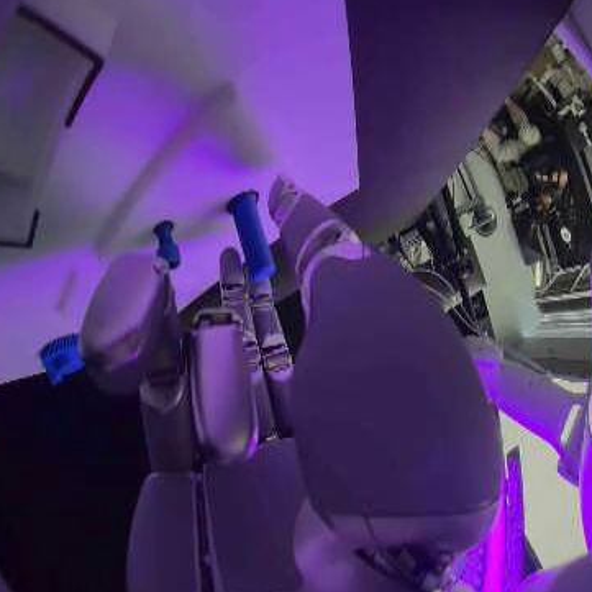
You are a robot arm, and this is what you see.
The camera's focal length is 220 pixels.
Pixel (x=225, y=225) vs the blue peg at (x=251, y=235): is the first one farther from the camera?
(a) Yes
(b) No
(a) Yes
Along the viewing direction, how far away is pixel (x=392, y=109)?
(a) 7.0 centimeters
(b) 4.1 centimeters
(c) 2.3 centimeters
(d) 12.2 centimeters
(d) 12.2 centimeters
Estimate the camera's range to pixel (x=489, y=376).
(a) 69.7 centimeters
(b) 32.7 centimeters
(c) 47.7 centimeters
(b) 32.7 centimeters
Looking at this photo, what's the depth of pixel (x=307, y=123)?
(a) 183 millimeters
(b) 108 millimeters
(b) 108 millimeters
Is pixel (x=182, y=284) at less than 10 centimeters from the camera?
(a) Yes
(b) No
(b) No
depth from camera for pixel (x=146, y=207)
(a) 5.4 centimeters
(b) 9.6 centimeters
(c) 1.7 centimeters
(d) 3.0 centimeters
(b) 9.6 centimeters
